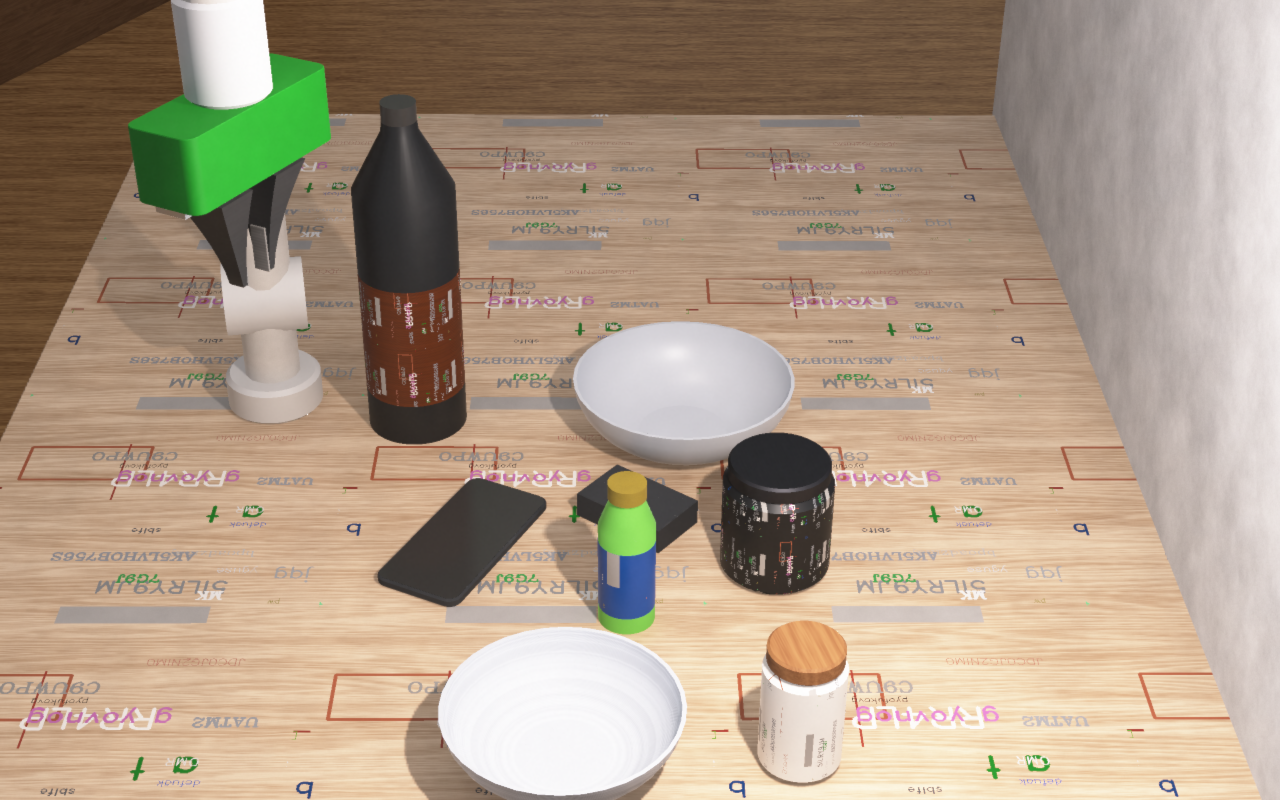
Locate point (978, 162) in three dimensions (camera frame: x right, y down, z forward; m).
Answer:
(0.387, -0.271, 2.207)

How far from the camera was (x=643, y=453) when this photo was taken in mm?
1650

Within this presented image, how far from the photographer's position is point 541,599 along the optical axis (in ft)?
5.04

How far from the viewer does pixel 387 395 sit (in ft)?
5.57

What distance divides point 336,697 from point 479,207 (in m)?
0.80

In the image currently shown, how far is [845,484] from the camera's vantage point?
1.67 meters

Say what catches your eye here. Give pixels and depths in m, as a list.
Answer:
- bowl [682, 390]: 1.782 m

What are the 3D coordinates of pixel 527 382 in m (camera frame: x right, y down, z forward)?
(-0.105, -0.016, 1.807)

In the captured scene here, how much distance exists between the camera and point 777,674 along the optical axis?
1.32m

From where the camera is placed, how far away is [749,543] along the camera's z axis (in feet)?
4.98

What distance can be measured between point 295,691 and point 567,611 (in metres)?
0.22

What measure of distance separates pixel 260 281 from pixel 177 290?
0.985 ft

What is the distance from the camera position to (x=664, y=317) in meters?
1.91

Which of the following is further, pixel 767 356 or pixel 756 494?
pixel 767 356

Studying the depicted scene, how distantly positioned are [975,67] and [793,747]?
3.48 meters

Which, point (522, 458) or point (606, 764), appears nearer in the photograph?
point (606, 764)

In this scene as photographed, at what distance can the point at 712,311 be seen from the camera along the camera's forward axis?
1.92m

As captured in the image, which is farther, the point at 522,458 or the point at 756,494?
the point at 522,458
